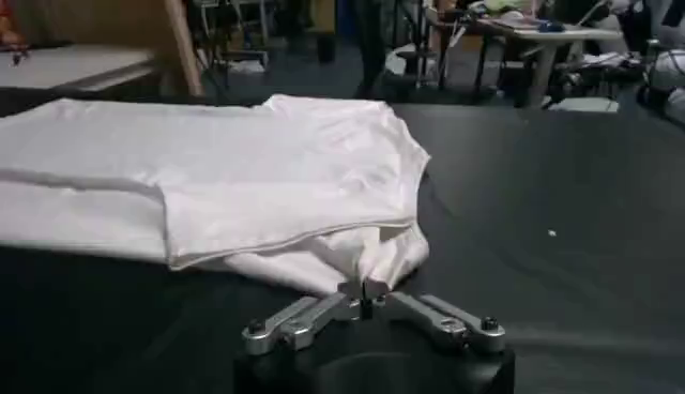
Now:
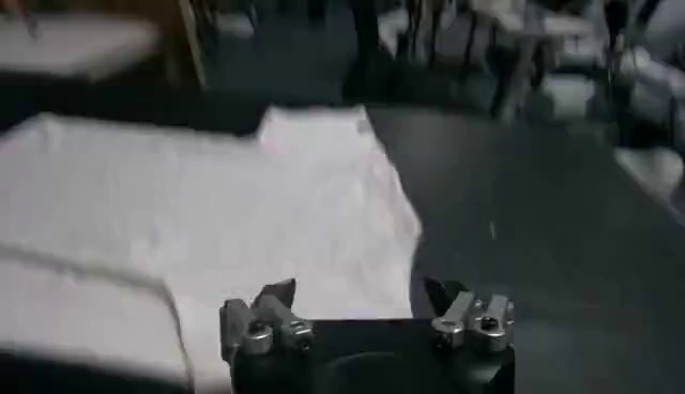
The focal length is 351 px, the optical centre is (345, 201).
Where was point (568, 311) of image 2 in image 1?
out of view
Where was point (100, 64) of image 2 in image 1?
[82, 79]
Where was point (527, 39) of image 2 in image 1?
[545, 46]
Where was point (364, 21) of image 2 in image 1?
[370, 40]
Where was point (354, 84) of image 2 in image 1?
hidden
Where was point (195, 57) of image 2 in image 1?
[189, 75]
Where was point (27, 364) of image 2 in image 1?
out of view
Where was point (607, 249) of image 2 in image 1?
out of view
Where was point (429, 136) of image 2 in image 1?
[446, 125]
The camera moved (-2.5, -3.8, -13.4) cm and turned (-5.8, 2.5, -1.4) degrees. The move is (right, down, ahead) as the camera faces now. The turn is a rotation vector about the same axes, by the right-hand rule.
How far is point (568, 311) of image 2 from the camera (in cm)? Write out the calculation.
Same point in image 1: out of view, so can't triangulate
Depth: about 33.5 cm
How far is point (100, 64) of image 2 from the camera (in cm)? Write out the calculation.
Same point in image 1: (82, 79)
Lens distortion: small
With the camera's turn undone = (82, 79) rotated by (5.8, -2.5, 1.4) degrees = (49, 25)
Parallax in x = 49 - 100 = -51 px
Pixels from centre = 49 - 345 = -296 px
Depth = (focal length * move right - pixels from centre * move ahead) / parallax = (351 * (-2.5) - (-296) * (-13.4)) / (-51) = (-877.5 - 3966.4) / (-51) = -4843.9 / (-51) = 95.0 cm
